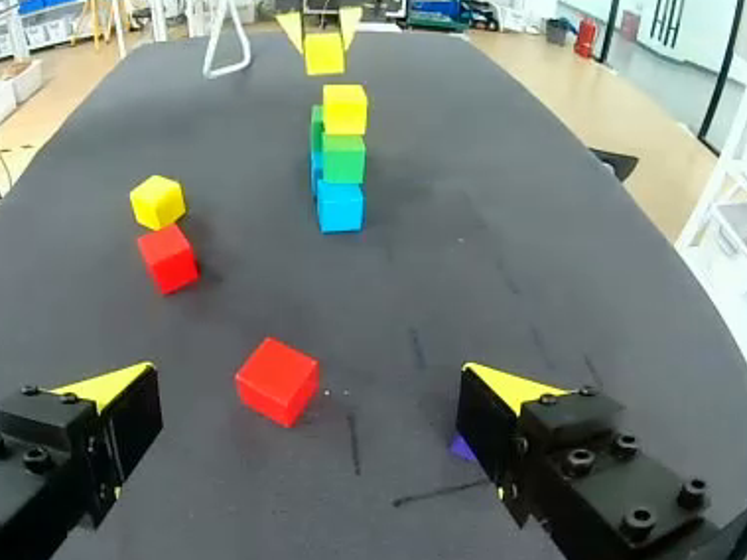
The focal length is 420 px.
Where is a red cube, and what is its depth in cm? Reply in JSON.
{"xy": [164, 249], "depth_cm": 25.5}
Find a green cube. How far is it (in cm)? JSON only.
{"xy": [343, 150], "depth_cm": 29.4}
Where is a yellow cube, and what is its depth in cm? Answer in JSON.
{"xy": [160, 198], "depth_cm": 29.9}
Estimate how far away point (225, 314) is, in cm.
25.5
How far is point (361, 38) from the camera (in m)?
0.740
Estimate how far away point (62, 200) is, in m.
0.347
